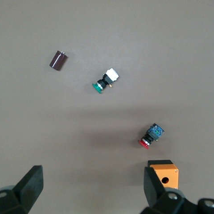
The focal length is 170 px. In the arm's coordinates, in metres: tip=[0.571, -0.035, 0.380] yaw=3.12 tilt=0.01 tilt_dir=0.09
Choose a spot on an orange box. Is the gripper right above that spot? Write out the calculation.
Orange box: pixel (165, 175)
Where the gripper would land: (103, 112)
Gap right in the picture ≈ 0.184 m
Gap up in the picture ≈ -0.181 m
Picture right, in the arm's axes = (cos(yaw), sin(yaw)) = (cos(3.12), sin(3.12)) = (-1.000, 0.022)
Picture up, in the arm's axes = (-sin(yaw), cos(yaw)) = (-0.022, -1.000)
Move = gap right · picture right + gap up · picture up = 0.184 · (-1.000, 0.022) + (-0.181) · (-0.022, -1.000) = (-0.180, 0.185) m
Target = tip + move = (0.571, -0.035) + (-0.180, 0.185) = (0.391, 0.150) m
Length of the move = √((-0.180)² + 0.185²) = 0.258 m
Lined up (within 0.02 m)? 0.258 ≥ 0.02, so no
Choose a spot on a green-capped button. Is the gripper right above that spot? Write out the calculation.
Green-capped button: pixel (105, 81)
Where the gripper would land: (103, 112)
Gap right in the picture ≈ 0.008 m
Gap up in the picture ≈ 0.095 m
Picture right, in the arm's axes = (cos(yaw), sin(yaw)) = (cos(3.12), sin(3.12)) = (-1.000, 0.022)
Picture up, in the arm's axes = (-sin(yaw), cos(yaw)) = (-0.022, -1.000)
Move = gap right · picture right + gap up · picture up = 0.008 · (-1.000, 0.022) + 0.095 · (-0.022, -1.000) = (-0.010, -0.095) m
Target = tip + move = (0.571, -0.035) + (-0.010, -0.095) = (0.561, -0.130) m
Length of the move = √((-0.010)² + (-0.095)²) = 0.096 m
Lined up (within 0.02 m)? 0.096 ≥ 0.02, so no
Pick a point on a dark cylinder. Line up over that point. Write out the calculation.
Dark cylinder: pixel (58, 59)
Where the gripper would land: (103, 112)
Gap right in the picture ≈ -0.126 m
Gap up in the picture ≈ 0.158 m
Picture right, in the arm's axes = (cos(yaw), sin(yaw)) = (cos(3.12), sin(3.12)) = (-1.000, 0.022)
Picture up, in the arm's axes = (-sin(yaw), cos(yaw)) = (-0.022, -1.000)
Move = gap right · picture right + gap up · picture up = -0.126 · (-1.000, 0.022) + 0.158 · (-0.022, -1.000) = (0.123, -0.161) m
Target = tip + move = (0.571, -0.035) + (0.123, -0.161) = (0.694, -0.196) m
Length of the move = √(0.123² + (-0.161)²) = 0.203 m
Already lined up (within 0.02 m)? 0.203 ≥ 0.02, so no
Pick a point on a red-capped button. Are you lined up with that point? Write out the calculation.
Red-capped button: pixel (151, 135)
Where the gripper would land: (103, 112)
Gap right in the picture ≈ 0.148 m
Gap up in the picture ≈ -0.069 m
Picture right, in the arm's axes = (cos(yaw), sin(yaw)) = (cos(3.12), sin(3.12)) = (-1.000, 0.022)
Picture up, in the arm's axes = (-sin(yaw), cos(yaw)) = (-0.022, -1.000)
Move = gap right · picture right + gap up · picture up = 0.148 · (-1.000, 0.022) + (-0.069) · (-0.022, -1.000) = (-0.146, 0.072) m
Target = tip + move = (0.571, -0.035) + (-0.146, 0.072) = (0.425, 0.037) m
Length of the move = √((-0.146)² + 0.072²) = 0.163 m
Lined up (within 0.02 m)? 0.163 ≥ 0.02, so no
